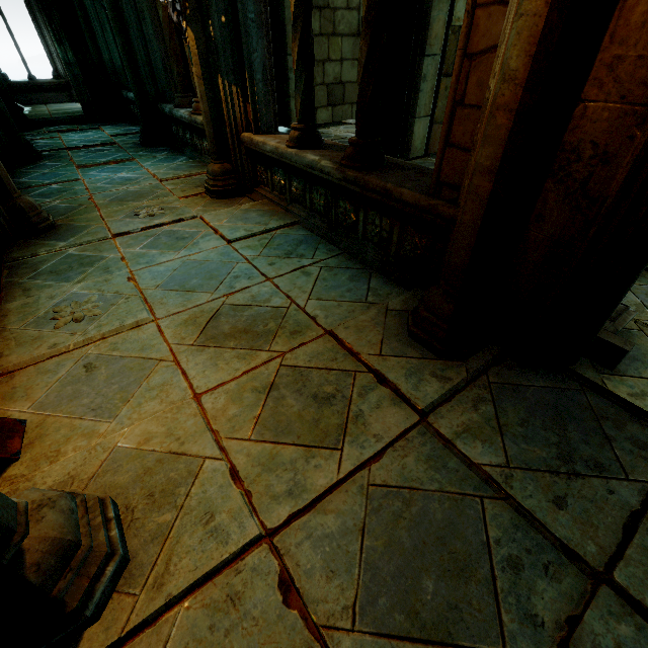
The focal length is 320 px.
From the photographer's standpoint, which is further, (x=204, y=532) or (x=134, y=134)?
(x=134, y=134)

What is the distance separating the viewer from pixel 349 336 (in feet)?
7.60

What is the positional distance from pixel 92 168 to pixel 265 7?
4429 mm

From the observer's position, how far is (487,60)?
1778mm

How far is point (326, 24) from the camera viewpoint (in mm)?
8031

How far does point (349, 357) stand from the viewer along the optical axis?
2213mm

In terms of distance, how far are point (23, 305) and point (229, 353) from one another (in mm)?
1849

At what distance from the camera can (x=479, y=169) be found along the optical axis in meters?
1.62

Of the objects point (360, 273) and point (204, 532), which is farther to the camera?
point (360, 273)

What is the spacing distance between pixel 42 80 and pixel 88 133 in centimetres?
683

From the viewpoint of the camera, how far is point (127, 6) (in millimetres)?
5875

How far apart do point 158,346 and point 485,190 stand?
2.26 metres

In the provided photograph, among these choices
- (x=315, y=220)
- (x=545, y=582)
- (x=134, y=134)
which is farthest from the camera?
(x=134, y=134)

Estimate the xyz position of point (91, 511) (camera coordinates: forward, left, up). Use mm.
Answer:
(1302, 934, -755)

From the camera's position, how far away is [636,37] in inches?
48.2

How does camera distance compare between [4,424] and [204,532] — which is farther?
[4,424]

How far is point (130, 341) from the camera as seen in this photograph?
2.35 m

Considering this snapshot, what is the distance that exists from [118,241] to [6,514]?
327cm

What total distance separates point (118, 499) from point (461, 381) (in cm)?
192

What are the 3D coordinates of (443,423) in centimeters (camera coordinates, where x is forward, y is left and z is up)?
(182, -67, -56)

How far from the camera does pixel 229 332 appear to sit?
2.42 meters

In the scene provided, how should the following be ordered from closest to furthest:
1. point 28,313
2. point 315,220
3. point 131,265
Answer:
1. point 28,313
2. point 131,265
3. point 315,220

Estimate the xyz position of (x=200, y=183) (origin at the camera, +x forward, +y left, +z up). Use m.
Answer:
(5.16, 1.96, 2.23)
